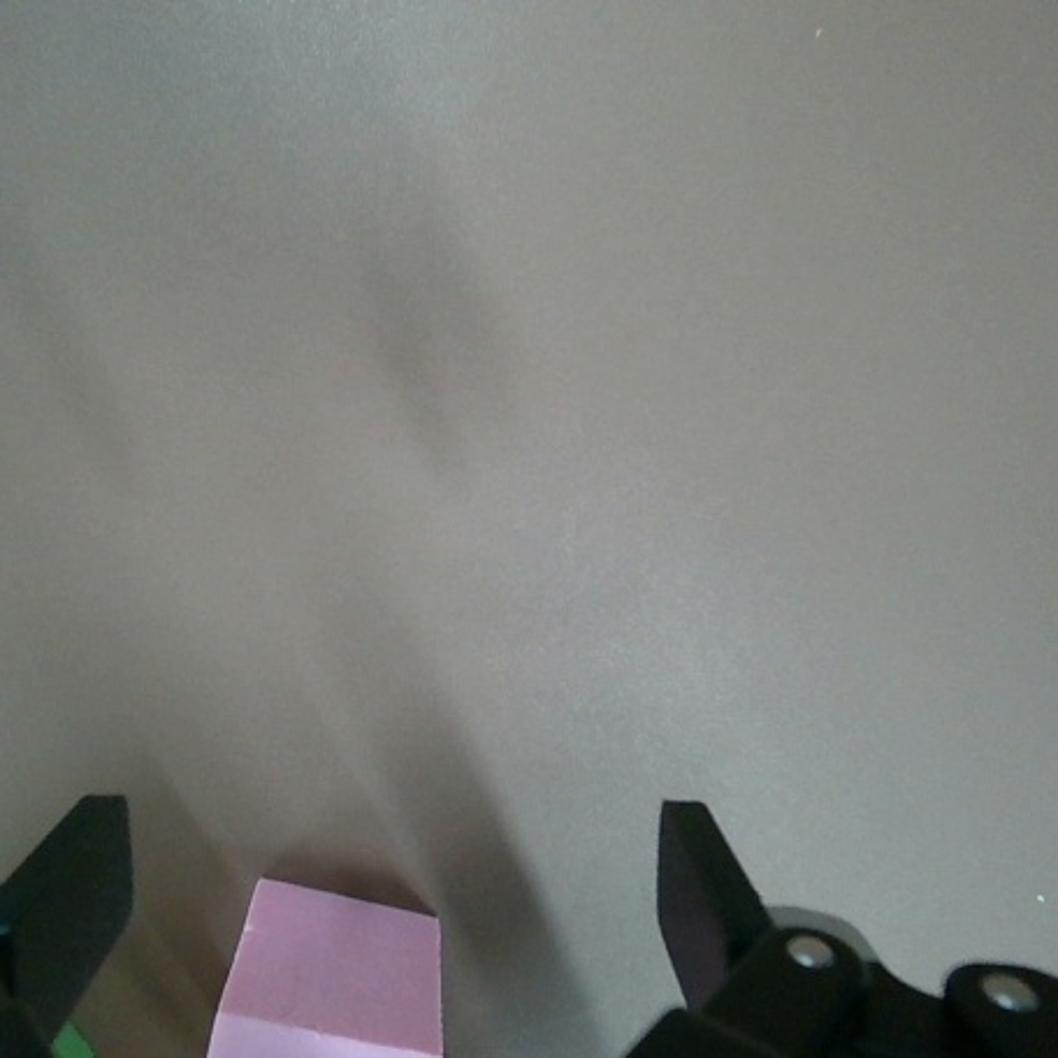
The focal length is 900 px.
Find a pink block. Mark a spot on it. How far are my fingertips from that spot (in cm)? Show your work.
Where the fingertips would meet: at (394, 851), depth: about 16.4 cm
Pink block: at (337, 977), depth: about 26.0 cm
Forward = object depth - fingertip depth = 26.0 - 16.4 = 9.6 cm
Right of the fingertips: about -2.2 cm
Down from the fingertips: about 7.3 cm
Distance = sqrt(forward^2 + right^2 + down^2) = sqrt(9.6^2 + (-2.2)^2 + 7.3^2) = 12.3 cm
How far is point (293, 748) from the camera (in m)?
0.285
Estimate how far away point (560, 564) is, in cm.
27.4
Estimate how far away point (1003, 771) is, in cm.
29.4
